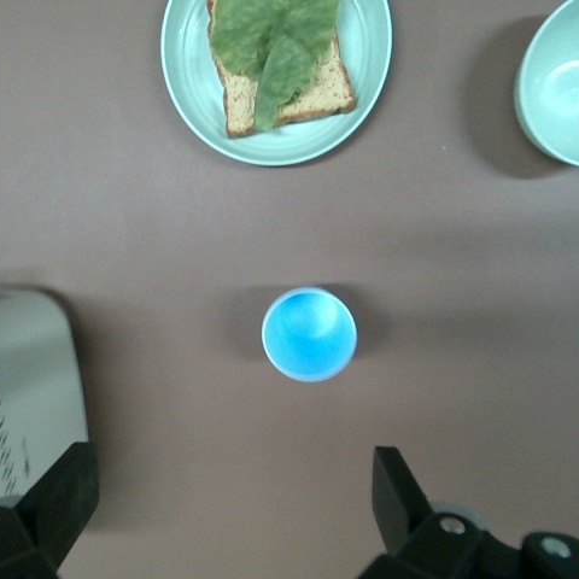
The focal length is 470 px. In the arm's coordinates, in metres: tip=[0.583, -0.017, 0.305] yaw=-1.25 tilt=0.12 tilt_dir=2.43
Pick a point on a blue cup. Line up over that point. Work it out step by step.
Blue cup: at (308, 326)
Going straight down, the gripper lands at: (285, 316)
Error right in the picture: about 0.021 m
Error up in the picture: about -0.012 m
Picture right, in the arm's axes = (cos(yaw), sin(yaw)) = (cos(-1.25), sin(-1.25)) = (0.315, -0.949)
Picture up, in the arm's axes = (-sin(yaw), cos(yaw)) = (0.949, 0.315)
Move = error right * picture right + error up * picture up = 0.021 * (0.315, -0.949) + (-0.012) * (0.949, 0.315) = (-0.005, -0.024) m
Target = tip + move = (0.583, -0.017) + (-0.005, -0.024) = (0.578, -0.041) m
Length of the move = sqrt((-0.005)^2 + (-0.024)^2) = 0.025 m
Lined up already (within 0.02 m)? 0.025 >= 0.02, so no
